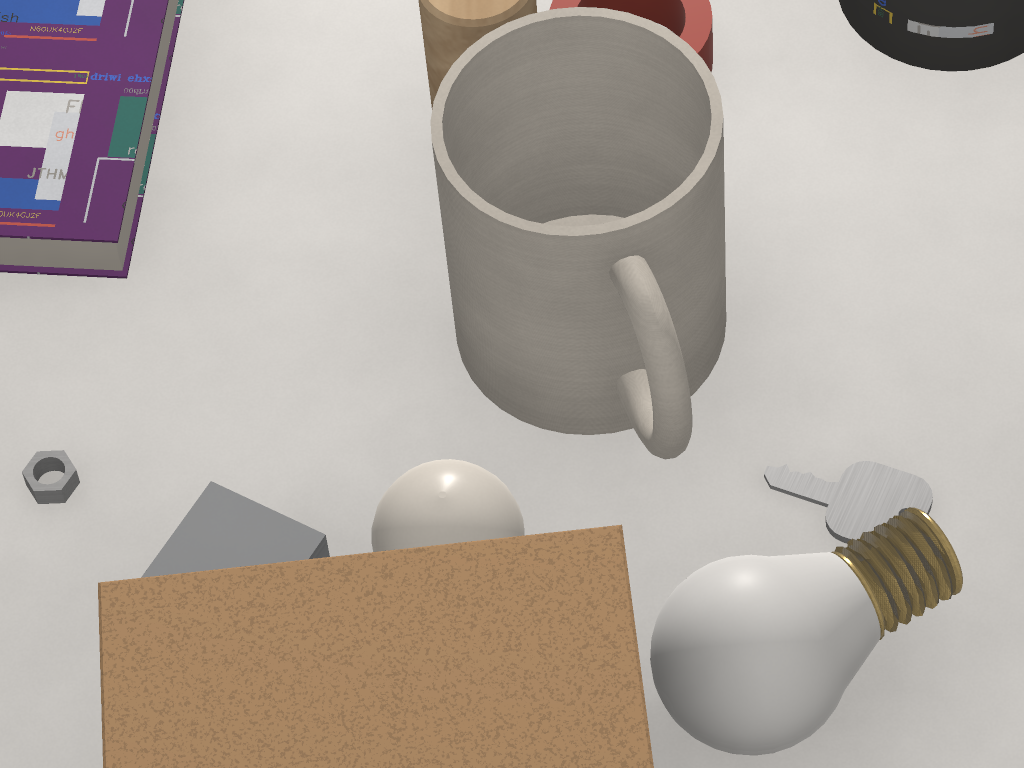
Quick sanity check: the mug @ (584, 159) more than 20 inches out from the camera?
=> yes
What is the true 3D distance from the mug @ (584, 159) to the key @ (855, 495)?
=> approximately 4.8 inches
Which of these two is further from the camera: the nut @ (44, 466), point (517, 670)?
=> the nut @ (44, 466)
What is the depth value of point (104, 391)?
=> approximately 37.7 inches
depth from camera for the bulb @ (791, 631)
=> approximately 33.3 inches
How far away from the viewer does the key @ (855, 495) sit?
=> approximately 36.2 inches
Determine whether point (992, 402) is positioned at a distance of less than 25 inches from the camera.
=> no
